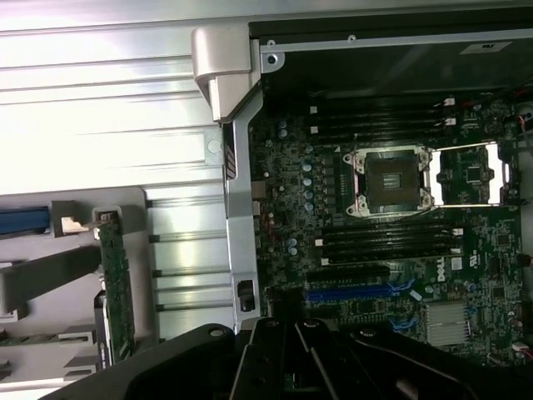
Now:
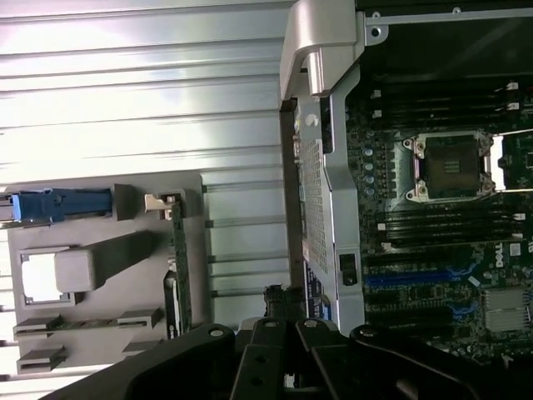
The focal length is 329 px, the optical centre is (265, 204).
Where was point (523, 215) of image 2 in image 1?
[461, 230]
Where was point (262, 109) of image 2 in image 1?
[205, 125]
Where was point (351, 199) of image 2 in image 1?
[248, 226]
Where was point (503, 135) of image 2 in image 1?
[441, 150]
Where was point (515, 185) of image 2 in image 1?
[455, 199]
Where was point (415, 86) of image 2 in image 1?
[354, 101]
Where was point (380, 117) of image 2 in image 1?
[316, 133]
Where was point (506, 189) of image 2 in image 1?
[445, 204]
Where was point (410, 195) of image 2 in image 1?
[350, 210]
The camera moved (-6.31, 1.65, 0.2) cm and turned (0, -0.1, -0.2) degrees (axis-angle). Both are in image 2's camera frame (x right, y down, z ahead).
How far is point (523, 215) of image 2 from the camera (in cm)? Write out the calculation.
In image 1: (461, 230)
Lens distortion: small
Corrected for the turn = (461, 230) rotated by (0, 0.1, 0.2) degrees = (462, 231)
Disparity in x = 462 - 523 = -61 px
Pixels from centre = 462 - 265 = 197 px
Depth = (focal length * move right - pixels from centre * move ahead) / disparity = (329 * (-6.31) - 197 * 0.2) / (-61) = (-2075.99 - 39.4) / (-61) = -2115.39 / (-61) = 34.7 cm
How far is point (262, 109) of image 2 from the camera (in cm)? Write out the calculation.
In image 1: (205, 125)
Lens distortion: small
Corrected for the turn = (205, 125) rotated by (0, 0.1, 0.2) degrees = (206, 125)
Disparity in x = 206 - 262 = -56 px
Pixels from centre = 206 - 265 = -59 px
Depth = (focal length * move right - pixels from centre * move ahead) / disparity = (329 * (-6.31) - (-59) * 0.2) / (-56) = (-2075.99 - (-11.8)) / (-56) = -2064.19 / (-56) = 36.9 cm
